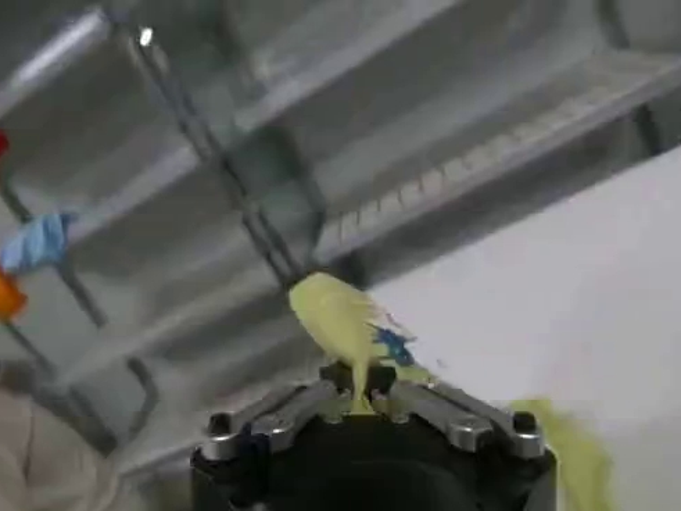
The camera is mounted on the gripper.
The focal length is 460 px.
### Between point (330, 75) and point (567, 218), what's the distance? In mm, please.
Just about 591 mm.

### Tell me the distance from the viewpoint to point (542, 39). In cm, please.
I'd say 124.2 cm.

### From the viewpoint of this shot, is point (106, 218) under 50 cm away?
No

